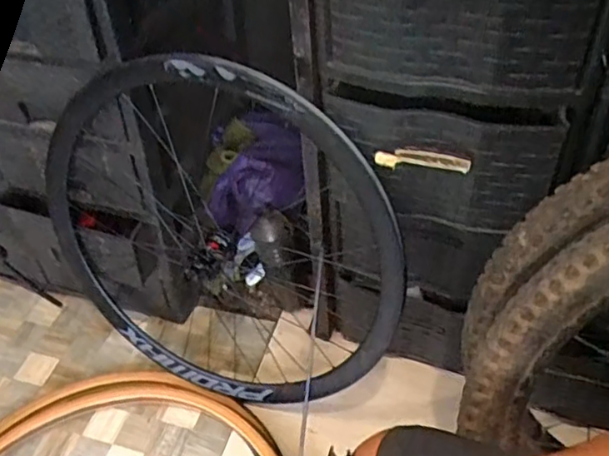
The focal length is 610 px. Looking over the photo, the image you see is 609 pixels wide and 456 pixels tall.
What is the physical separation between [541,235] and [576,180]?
0.239 ft

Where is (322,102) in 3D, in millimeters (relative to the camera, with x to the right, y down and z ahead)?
(24, -166, 805)

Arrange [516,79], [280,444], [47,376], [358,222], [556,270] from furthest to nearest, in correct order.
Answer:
[47,376]
[280,444]
[358,222]
[516,79]
[556,270]

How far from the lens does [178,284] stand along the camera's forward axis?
3.981 ft

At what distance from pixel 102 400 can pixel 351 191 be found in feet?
2.124

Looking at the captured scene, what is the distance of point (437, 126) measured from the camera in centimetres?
74.3

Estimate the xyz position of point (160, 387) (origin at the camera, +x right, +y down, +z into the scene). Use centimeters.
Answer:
(-27.1, 30.0, 114.3)

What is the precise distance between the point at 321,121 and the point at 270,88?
0.079 meters

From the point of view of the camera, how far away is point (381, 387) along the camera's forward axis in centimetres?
113.6

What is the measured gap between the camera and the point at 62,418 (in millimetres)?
1132

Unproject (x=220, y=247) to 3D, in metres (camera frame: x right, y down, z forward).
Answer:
(-0.138, 0.032, 1.002)

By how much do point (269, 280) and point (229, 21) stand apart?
1.705ft

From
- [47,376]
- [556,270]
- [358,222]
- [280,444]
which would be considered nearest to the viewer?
[556,270]

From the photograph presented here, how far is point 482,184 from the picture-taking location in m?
0.788

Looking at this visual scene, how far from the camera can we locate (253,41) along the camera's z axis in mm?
1164

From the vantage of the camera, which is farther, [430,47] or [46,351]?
[46,351]

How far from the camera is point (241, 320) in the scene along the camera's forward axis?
3.958 ft

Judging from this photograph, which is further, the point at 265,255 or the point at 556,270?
the point at 265,255

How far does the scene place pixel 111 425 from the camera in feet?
3.651

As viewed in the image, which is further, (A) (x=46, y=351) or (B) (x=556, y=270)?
(A) (x=46, y=351)

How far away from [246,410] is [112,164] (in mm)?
499

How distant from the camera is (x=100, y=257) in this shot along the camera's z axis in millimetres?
1111

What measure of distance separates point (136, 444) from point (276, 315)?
380 mm
